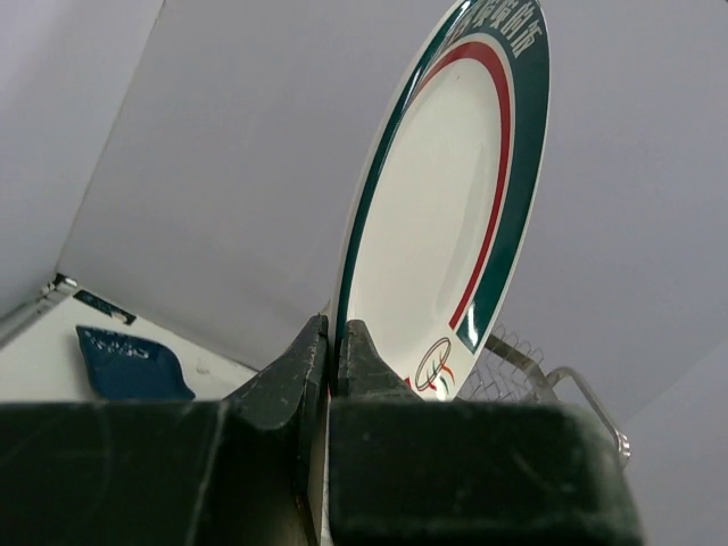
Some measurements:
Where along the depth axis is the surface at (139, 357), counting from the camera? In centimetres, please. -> Roughly 73.2 cm.
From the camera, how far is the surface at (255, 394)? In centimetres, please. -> I'd say 8.3 cm.
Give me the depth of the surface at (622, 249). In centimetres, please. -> The depth is 83.2 cm.
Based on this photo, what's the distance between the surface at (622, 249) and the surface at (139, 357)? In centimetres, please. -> roughly 88.4 cm
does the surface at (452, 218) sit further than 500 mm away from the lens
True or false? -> false
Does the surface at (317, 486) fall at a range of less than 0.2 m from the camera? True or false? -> true
